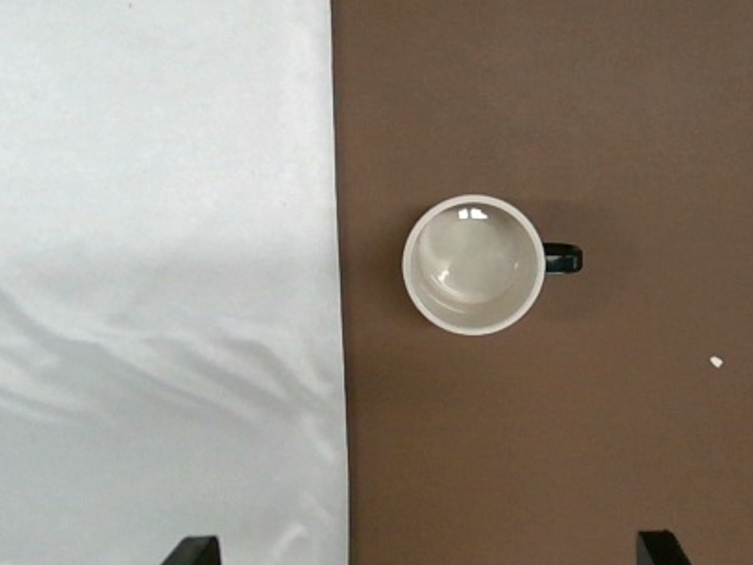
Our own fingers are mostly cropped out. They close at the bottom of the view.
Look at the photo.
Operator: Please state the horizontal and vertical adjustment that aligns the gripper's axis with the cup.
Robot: Right 16 mm and up 31 mm.
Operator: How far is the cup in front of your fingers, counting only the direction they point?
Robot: ~405 mm.
